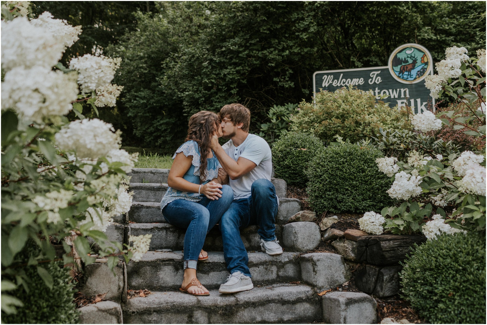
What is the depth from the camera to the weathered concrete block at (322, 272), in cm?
247.7
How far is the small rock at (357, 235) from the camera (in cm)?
260.4
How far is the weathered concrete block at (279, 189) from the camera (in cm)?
360.7
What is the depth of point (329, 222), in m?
2.90
